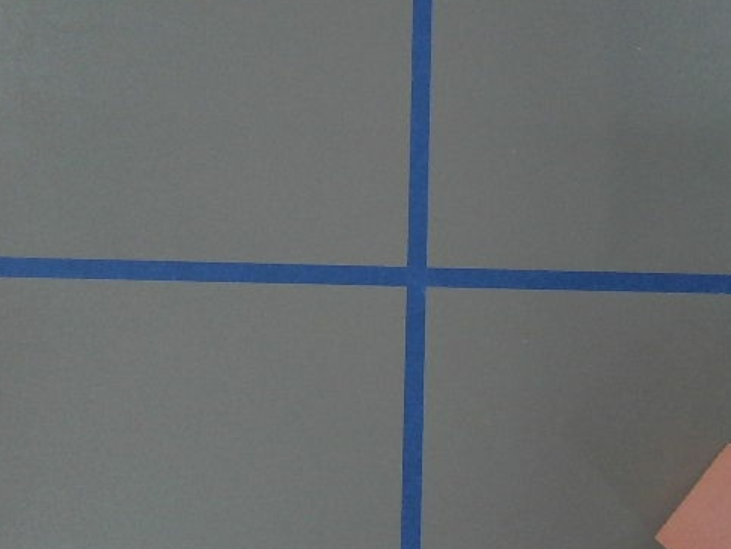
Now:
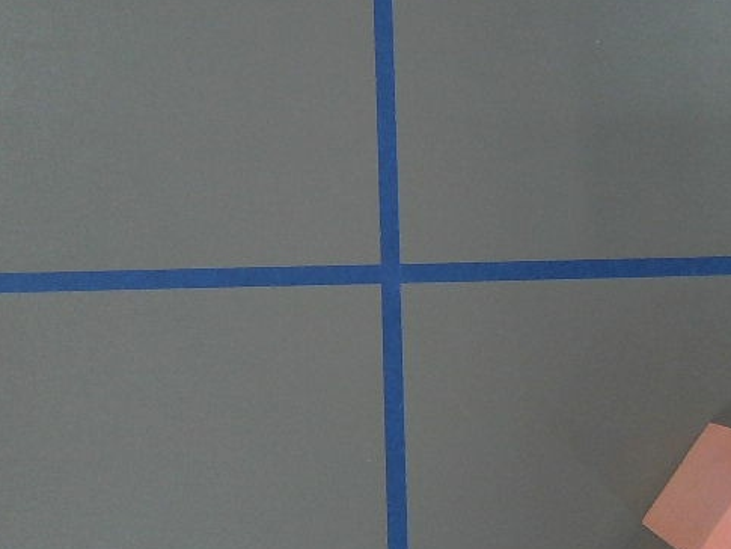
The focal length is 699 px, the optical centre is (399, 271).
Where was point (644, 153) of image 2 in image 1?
[680, 166]
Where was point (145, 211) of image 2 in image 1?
[173, 202]
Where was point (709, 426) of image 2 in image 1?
[728, 446]
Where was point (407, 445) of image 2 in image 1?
[424, 449]
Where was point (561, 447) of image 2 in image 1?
[578, 458]
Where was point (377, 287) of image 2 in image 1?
[402, 289]
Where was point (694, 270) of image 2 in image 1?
[723, 288]
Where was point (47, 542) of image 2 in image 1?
[65, 525]
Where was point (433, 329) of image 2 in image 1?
[456, 334]
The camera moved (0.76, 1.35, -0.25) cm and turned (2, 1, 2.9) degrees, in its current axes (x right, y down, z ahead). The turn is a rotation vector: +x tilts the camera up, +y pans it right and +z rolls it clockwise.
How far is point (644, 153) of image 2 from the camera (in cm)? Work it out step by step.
Same point in image 1: (680, 166)
Lens distortion: small
With the camera's turn undone = (680, 166) rotated by (-2, -1, -2.9) degrees = (660, 178)
Parallax in y = 178 - 153 = 25 px
Pixels from centre = 178 - 271 = -93 px
Depth = (focal length · move down - pixels from centre · move ahead) / parallax = (699 · 1.35 - (-93) · (-0.25)) / 25 = (943.65 - 23.25) / 25 = 920.4 / 25 = 36.8 cm
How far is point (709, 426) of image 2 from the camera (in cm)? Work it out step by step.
Same point in image 1: (728, 446)
Lens distortion: small
With the camera's turn undone = (728, 446) rotated by (-2, -1, -2.9) degrees = (725, 454)
Parallax in y = 454 - 426 = 28 px
Pixels from centre = 454 - 271 = 183 px
Depth = (focal length · move down - pixels from centre · move ahead) / parallax = (699 · 1.35 - 183 · (-0.25)) / 28 = (943.65 - (-45.75)) / 28 = 989.4 / 28 = 35.3 cm
